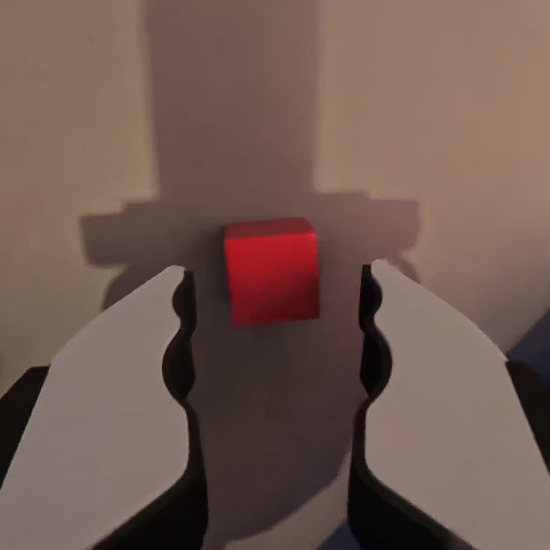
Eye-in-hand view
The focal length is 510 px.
* **camera-to-point at <182, 24> distance:** 14 cm.
* **the point at <207, 359> distance to camera:** 17 cm.
* **the point at <254, 292> camera distance:** 14 cm.
* **depth reading for the point at <141, 318>:** 11 cm.
* **viewer distance to the point at <181, 73>:** 15 cm.
* **the point at <159, 190> camera range:** 16 cm.
* **the point at <254, 292> to the point at <159, 190> dist:** 5 cm.
